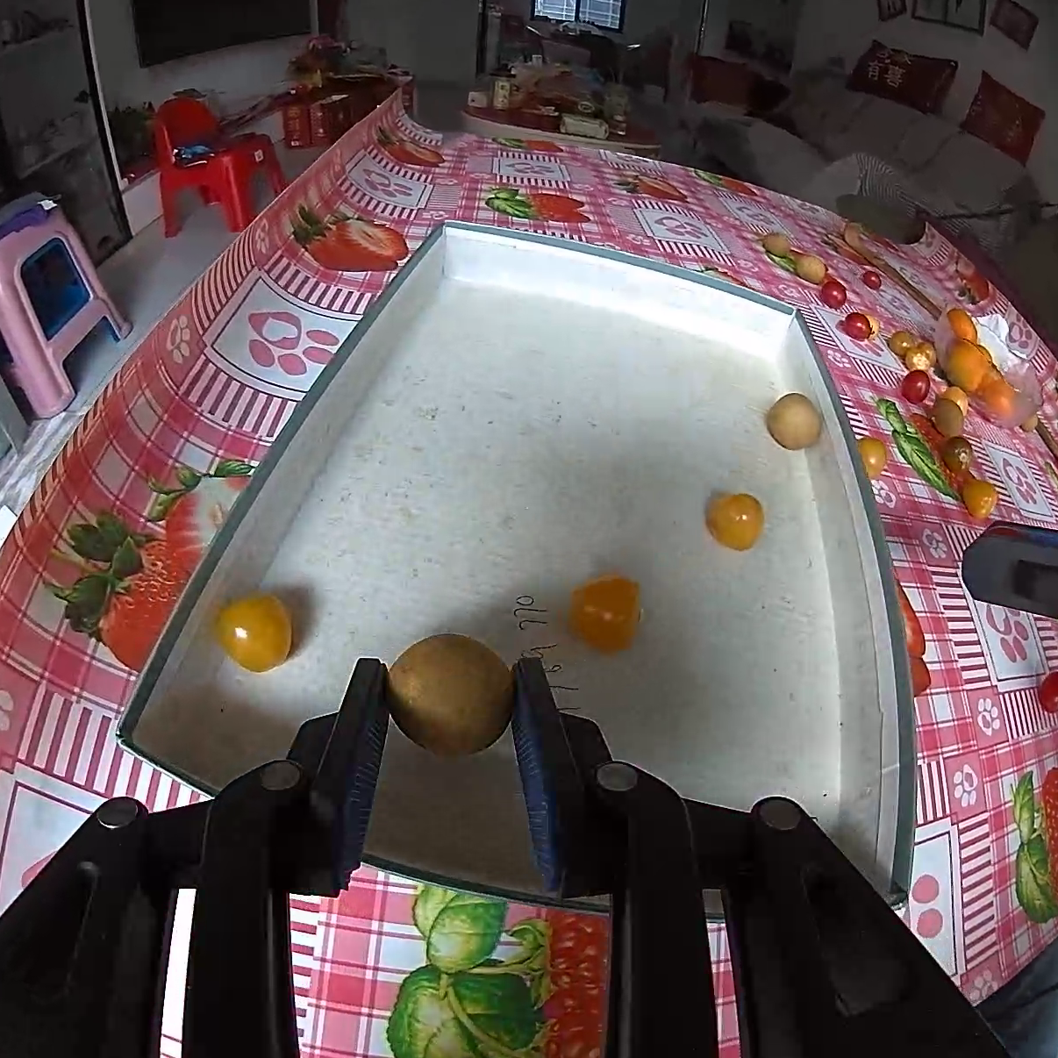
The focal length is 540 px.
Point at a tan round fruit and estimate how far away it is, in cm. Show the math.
Location: (451, 689)
Edges: (388, 694), (511, 694)
Span in the image = 511 - 388 = 123 px
Actual span: about 2.6 cm
Depth = focal length * actual span / span in the image = 540 * 2.6 / 123 = 11.4 cm
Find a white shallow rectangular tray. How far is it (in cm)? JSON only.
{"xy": [533, 419], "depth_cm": 21.7}
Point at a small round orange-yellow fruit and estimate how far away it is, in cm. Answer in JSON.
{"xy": [251, 625], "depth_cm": 14.0}
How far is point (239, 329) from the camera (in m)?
0.225
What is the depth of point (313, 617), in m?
0.162
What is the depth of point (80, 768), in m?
0.121
